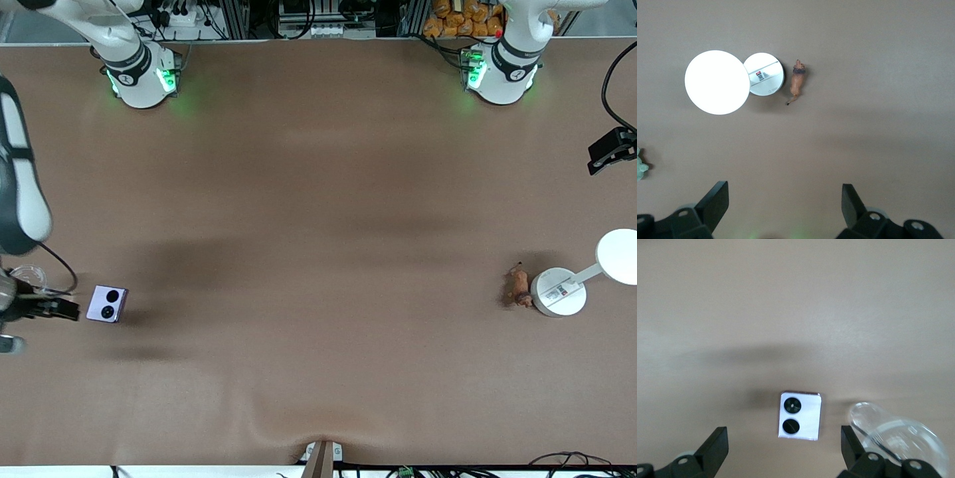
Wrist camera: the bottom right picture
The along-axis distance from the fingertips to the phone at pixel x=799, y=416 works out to 19 cm.
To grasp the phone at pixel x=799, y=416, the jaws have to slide right.
